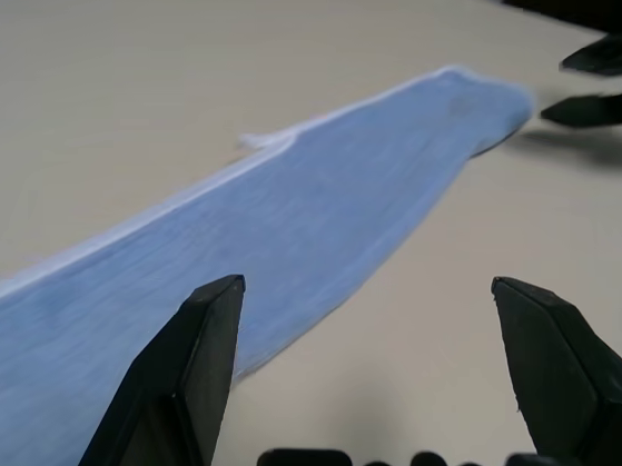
The spot at pixel <268, 443> — depth?
Close to 180 millimetres.
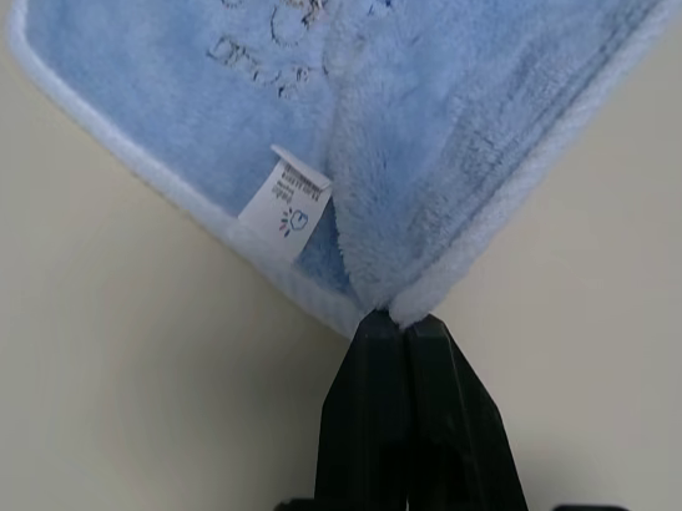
The spot at pixel <425, 333> — depth?
Close to 97 millimetres.
